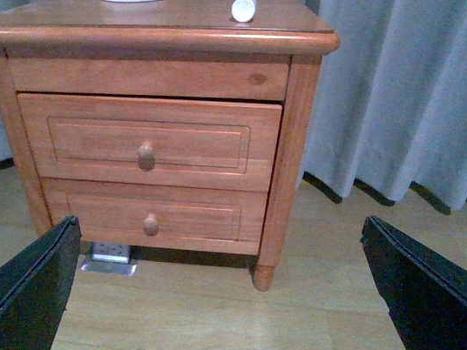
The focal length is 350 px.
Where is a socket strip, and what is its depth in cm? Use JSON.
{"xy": [110, 250], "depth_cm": 71.5}
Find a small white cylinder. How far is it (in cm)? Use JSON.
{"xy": [244, 9], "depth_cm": 43.4}
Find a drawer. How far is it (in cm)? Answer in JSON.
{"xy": [146, 143], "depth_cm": 50.9}
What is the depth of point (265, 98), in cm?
46.2
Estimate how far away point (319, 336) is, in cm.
60.4
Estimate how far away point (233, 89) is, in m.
0.459
